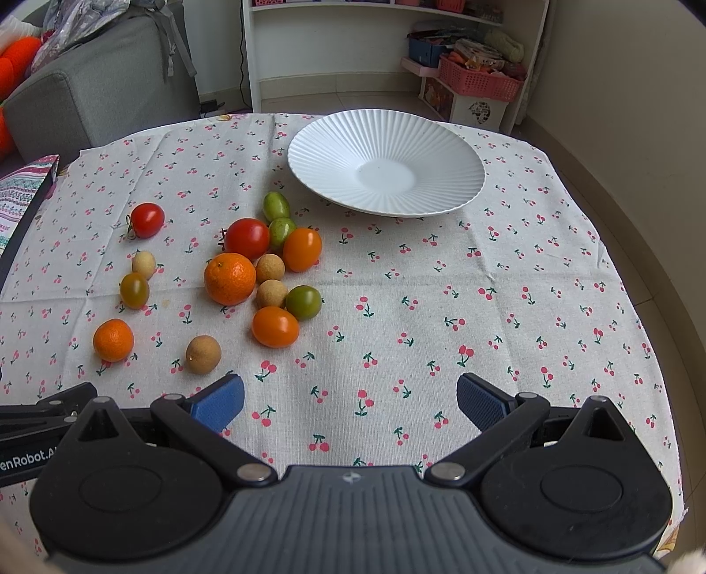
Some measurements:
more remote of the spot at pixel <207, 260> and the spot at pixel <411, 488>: the spot at pixel <207, 260>
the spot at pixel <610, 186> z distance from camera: 78.9 centimetres
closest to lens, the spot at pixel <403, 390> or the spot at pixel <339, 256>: the spot at pixel <403, 390>
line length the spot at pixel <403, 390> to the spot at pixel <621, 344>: 24.1 centimetres
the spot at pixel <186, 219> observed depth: 31.3 centimetres
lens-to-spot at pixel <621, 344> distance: 24.8 centimetres
